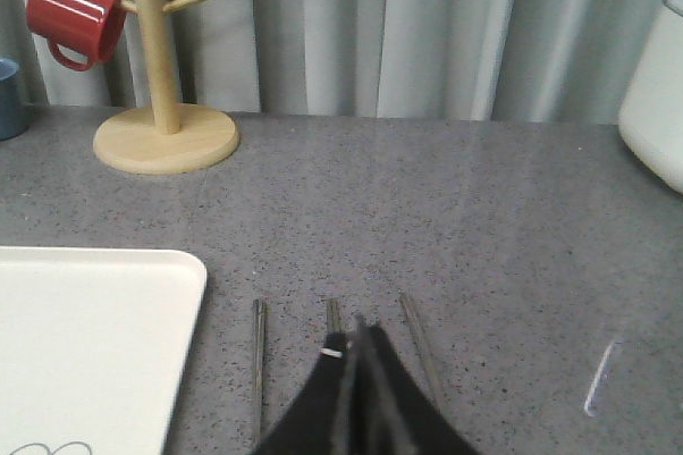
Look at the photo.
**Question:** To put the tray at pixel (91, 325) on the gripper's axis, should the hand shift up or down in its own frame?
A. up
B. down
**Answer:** B

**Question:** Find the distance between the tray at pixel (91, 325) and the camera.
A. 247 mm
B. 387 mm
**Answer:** B

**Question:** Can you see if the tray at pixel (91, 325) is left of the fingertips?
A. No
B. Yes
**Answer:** B

